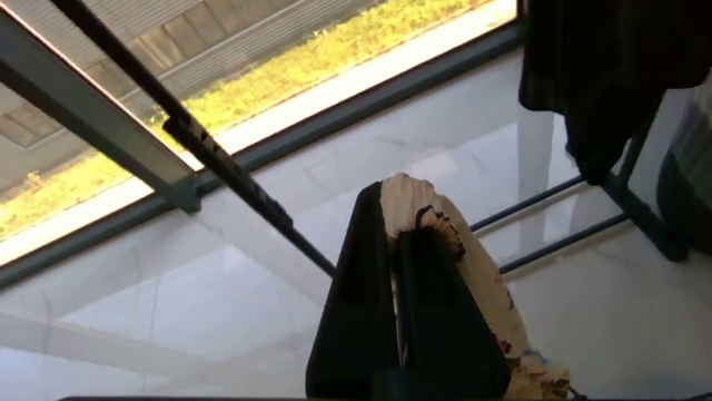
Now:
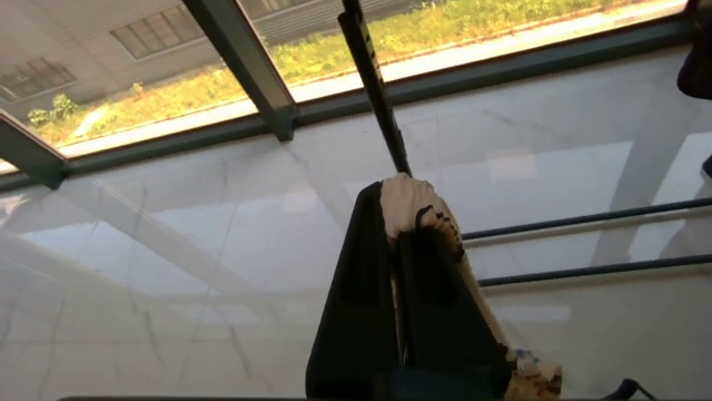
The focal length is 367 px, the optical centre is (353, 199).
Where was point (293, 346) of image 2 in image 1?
out of view
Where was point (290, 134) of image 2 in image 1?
[197, 204]
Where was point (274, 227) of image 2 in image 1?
[203, 308]
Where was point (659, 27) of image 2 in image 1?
[504, 36]
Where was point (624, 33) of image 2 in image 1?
[479, 46]
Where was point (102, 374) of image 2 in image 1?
out of view
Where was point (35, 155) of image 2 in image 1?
out of view
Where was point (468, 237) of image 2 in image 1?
hidden
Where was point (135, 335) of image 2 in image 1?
out of view
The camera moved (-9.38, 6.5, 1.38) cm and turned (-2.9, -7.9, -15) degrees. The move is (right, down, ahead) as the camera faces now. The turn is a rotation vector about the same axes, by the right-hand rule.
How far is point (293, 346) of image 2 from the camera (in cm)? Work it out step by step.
Same point in image 1: out of view, so can't triangulate
Depth ≈ 80.0 cm
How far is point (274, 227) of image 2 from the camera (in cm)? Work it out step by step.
Same point in image 1: (203, 308)
Lens distortion: small
Without the rotation = (203, 308) rotated by (2.9, 7.9, 15) degrees = (241, 250)
Shift in x = 241 - 274 = -33 px
Pixels from centre = 241 - 353 = -112 px
Depth = (focal length · move right - pixels from centre · move ahead) / shift = (367 · (-9.38) - (-112) · 1.38) / (-33) = (-3442.46 - (-154.56)) / (-33) = -3287.9 / (-33) = 99.6 cm
